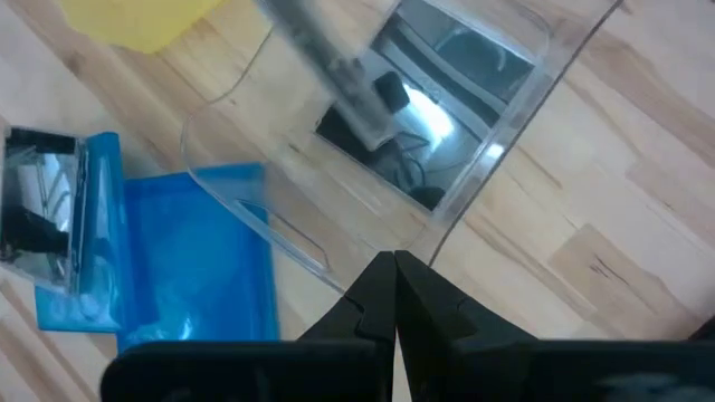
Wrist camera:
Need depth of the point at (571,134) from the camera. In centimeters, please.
Approximately 27.8 centimeters.
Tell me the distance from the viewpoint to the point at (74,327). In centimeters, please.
Approximately 32.7 centimeters.
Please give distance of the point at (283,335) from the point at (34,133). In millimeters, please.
Approximately 286 millimeters.
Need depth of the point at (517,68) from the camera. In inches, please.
Approximately 11.2 inches.
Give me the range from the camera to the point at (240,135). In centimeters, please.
Approximately 32.8 centimeters.
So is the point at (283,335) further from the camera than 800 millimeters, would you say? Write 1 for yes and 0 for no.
0
